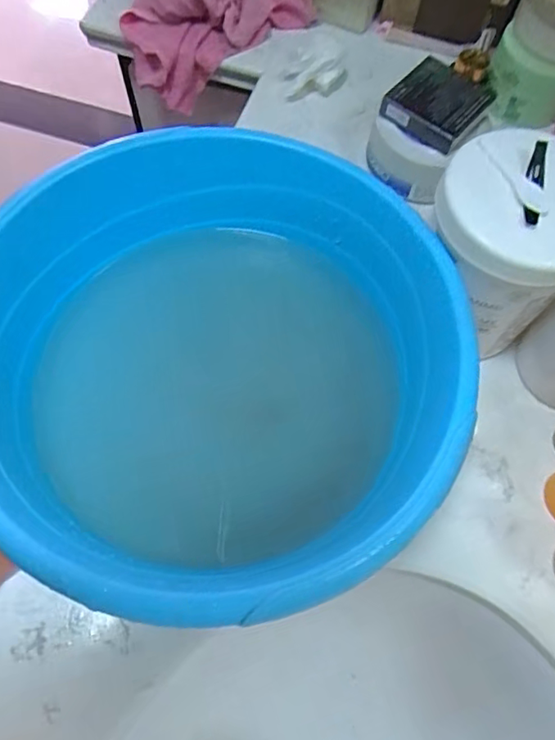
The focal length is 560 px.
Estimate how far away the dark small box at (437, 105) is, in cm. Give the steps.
Edge pixels: (397, 83), (477, 125)
True size: about 7.7 cm
Size in the image = sqrt((477 - 397)^2 + (125 - 83)^2) = 90 px
Depth = focal length * true size / size in the image = 560 * 7.7 / 90 = 47.9 cm
